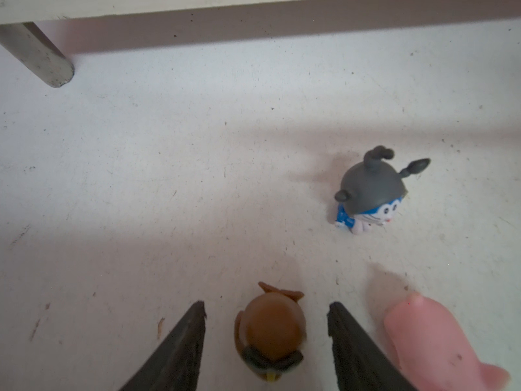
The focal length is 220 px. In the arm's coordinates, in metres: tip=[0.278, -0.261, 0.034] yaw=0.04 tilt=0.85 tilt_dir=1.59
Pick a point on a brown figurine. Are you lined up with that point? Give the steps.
Brown figurine: at (270, 328)
Going straight down, the gripper lands at: (265, 315)
Offset right in the image ≈ 0.002 m
Offset up in the image ≈ -0.002 m
Image right, in the arm's axes = (cos(yaw), sin(yaw)) = (cos(0.04), sin(0.04)) = (0.999, 0.040)
Image up, in the arm's axes = (-sin(yaw), cos(yaw)) = (-0.040, 0.999)
Move = offset right × image right + offset up × image up = 0.002 × (0.999, 0.040) + (-0.002) × (-0.040, 0.999) = (0.002, -0.002) m
Goal = tip + move = (0.278, -0.261) + (0.002, -0.002) = (0.280, -0.263) m
Distance to move = √(0.002² + (-0.002)²) = 0.003 m
Lined up (within 0.02 m)? 0.003 < 0.02, so yes
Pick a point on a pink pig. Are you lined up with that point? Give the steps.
Pink pig: at (432, 341)
Going straight down, the gripper lands at: (265, 315)
Offset right in the image ≈ 0.071 m
Offset up in the image ≈ -0.010 m
Image right, in the arm's axes = (cos(yaw), sin(yaw)) = (cos(0.04), sin(0.04)) = (0.999, 0.040)
Image up, in the arm's axes = (-sin(yaw), cos(yaw)) = (-0.040, 0.999)
Move = offset right × image right + offset up × image up = 0.071 × (0.999, 0.040) + (-0.010) × (-0.040, 0.999) = (0.071, -0.007) m
Goal = tip + move = (0.278, -0.261) + (0.071, -0.007) = (0.349, -0.268) m
Distance to move = √(0.071² + (-0.007)²) = 0.071 m
Lined up (within 0.02 m)? 0.071 ≥ 0.02, so no
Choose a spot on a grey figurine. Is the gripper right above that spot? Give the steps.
Grey figurine: at (371, 189)
Going straight down, the gripper lands at: (265, 315)
Offset right in the image ≈ 0.047 m
Offset up in the image ≈ 0.049 m
Image right, in the arm's axes = (cos(yaw), sin(yaw)) = (cos(0.04), sin(0.04)) = (0.999, 0.040)
Image up, in the arm's axes = (-sin(yaw), cos(yaw)) = (-0.040, 0.999)
Move = offset right × image right + offset up × image up = 0.047 × (0.999, 0.040) + 0.049 × (-0.040, 0.999) = (0.045, 0.051) m
Goal = tip + move = (0.278, -0.261) + (0.045, 0.051) = (0.323, -0.210) m
Distance to move = √(0.045² + 0.051²) = 0.068 m
Lined up (within 0.02 m)? 0.068 ≥ 0.02, so no
